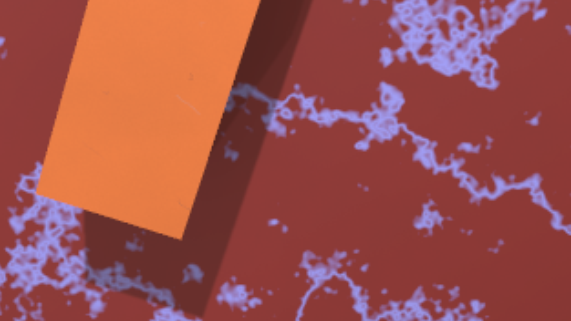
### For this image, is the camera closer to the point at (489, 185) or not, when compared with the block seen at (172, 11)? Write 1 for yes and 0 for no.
0

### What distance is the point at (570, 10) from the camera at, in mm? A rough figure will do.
About 303 mm.

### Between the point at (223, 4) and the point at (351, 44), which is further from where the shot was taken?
The point at (351, 44).

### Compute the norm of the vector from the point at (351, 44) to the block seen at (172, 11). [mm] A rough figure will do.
About 92 mm.

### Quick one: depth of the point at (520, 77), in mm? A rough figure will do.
About 309 mm.

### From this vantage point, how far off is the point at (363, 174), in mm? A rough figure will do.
About 318 mm.

